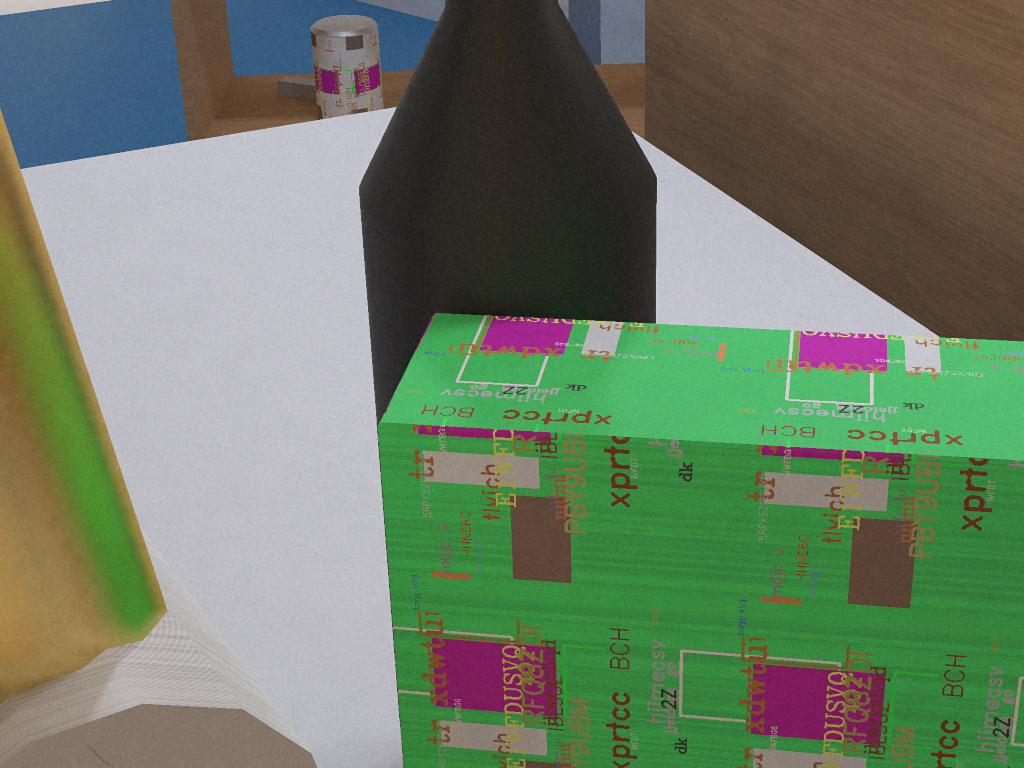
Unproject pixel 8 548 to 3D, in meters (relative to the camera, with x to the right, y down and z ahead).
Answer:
(-0.088, 0.029, 0.306)

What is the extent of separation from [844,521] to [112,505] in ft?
0.59

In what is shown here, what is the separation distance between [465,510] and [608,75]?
5.567 feet

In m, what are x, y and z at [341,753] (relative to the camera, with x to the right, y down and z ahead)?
(-0.063, 0.137, 0.647)

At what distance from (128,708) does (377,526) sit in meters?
0.47

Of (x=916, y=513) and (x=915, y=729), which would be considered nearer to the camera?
(x=916, y=513)

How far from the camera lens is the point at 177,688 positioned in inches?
12.81

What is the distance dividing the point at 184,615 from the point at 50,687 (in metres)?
0.05

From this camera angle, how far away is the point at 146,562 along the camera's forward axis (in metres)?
0.35

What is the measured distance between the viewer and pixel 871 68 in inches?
42.81

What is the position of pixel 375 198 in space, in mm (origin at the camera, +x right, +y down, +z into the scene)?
(-39, -53, 498)

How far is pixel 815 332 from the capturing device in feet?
1.53

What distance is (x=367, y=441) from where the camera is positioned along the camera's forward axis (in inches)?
33.60

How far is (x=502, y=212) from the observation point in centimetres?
47.7

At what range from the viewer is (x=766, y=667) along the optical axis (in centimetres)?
44.2

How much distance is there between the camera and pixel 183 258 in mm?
1060

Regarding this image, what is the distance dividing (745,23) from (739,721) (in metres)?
0.85

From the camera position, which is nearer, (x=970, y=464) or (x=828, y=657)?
(x=970, y=464)

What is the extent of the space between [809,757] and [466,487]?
0.378 ft

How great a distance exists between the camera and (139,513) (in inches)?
31.53
